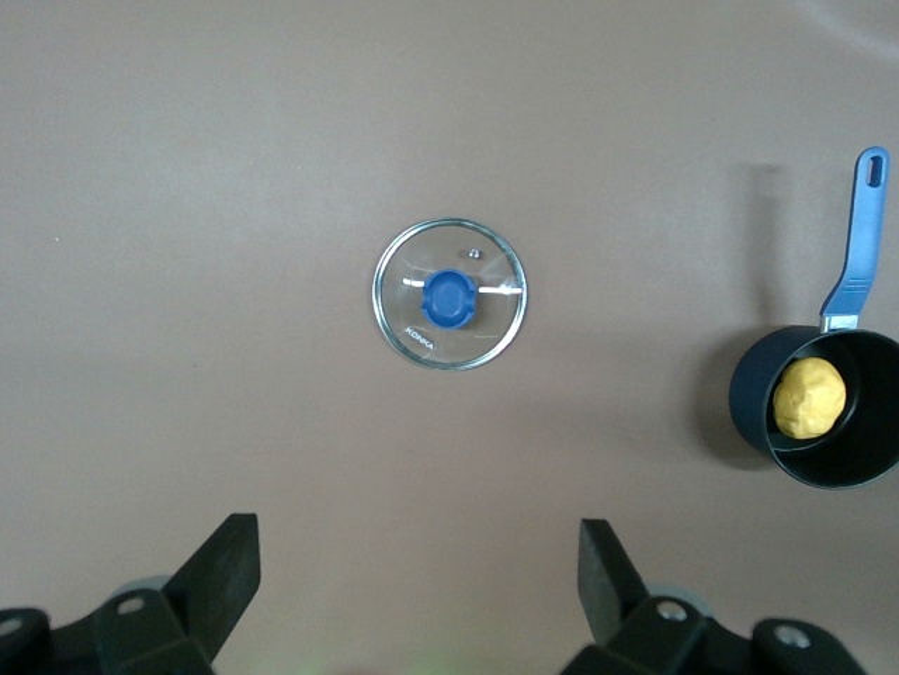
Which way should the potato slide to get closer to the centre of the photo, left or right? Answer: left
Suppose a hand passes sideways just in front of the lens, blocking the lid later than the potato. From which side, right or left, did it enter? Answer: right
Standing equally far from each, which of the lid or the potato would call for the longer focal length to fill the shot? Answer: the potato
When resizing the outline of the lid to match the potato, would a scale factor above 1 be an error? Answer: yes
